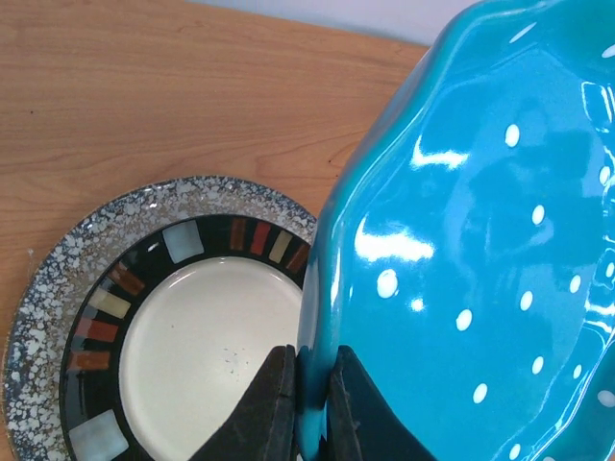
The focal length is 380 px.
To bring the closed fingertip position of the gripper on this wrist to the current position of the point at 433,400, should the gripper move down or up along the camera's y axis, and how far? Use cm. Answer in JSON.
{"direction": "down", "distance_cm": 2.5}

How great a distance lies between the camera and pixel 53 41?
31.3 cm

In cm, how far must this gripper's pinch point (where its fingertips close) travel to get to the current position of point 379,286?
3.4

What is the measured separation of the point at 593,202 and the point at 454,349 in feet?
0.304

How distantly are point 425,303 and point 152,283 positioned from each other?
0.677 ft

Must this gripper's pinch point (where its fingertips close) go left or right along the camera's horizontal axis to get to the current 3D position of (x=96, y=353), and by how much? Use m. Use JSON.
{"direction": "left", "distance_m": 0.131}

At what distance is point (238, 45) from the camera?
413mm

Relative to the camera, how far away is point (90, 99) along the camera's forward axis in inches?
12.33

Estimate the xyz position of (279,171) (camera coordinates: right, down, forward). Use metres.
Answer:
(-0.026, -0.061, 0.385)

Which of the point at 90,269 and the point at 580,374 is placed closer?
the point at 580,374

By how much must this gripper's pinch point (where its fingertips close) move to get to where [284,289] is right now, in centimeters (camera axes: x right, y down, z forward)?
(-1.8, 1.4, 22.6)

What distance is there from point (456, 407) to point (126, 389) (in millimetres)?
202

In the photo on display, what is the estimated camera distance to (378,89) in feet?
1.673

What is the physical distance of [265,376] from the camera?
7.4 centimetres

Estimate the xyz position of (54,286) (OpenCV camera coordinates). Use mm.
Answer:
(-165, 36, 245)

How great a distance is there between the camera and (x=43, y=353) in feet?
0.764

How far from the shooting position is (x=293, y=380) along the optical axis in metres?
0.076

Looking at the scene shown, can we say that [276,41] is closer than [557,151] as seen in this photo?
No

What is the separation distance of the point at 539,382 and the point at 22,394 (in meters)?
0.277

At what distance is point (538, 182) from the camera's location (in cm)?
14.5

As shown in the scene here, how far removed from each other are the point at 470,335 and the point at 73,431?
219mm

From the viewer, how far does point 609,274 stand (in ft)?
0.574

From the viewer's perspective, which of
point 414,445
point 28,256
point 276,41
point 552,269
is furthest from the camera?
point 276,41

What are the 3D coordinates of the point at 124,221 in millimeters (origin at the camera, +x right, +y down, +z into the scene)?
(-133, -8, 277)

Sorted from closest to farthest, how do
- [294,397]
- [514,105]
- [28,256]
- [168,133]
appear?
[294,397] → [514,105] → [28,256] → [168,133]

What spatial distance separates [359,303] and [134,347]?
200 mm

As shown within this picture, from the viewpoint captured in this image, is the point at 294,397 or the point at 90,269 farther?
the point at 90,269
